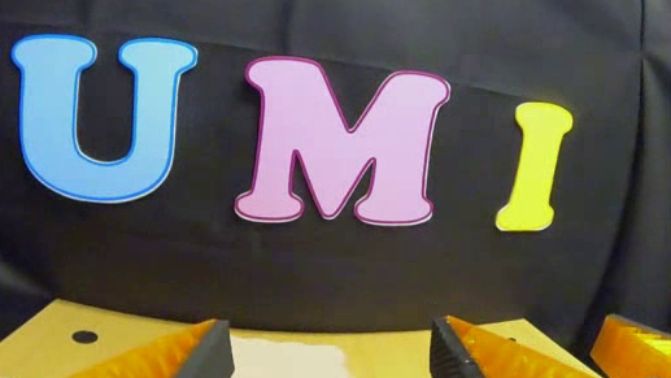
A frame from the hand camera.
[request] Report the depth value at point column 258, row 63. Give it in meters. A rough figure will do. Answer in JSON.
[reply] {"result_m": 0.62}
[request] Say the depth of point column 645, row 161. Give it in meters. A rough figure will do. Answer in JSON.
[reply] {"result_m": 0.86}
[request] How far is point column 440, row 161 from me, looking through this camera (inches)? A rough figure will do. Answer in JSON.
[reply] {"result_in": 29}
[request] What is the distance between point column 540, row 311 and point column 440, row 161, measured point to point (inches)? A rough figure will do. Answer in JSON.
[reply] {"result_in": 22}
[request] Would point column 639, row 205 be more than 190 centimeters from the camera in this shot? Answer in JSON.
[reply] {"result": false}
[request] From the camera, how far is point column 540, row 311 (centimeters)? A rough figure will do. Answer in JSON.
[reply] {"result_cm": 94}
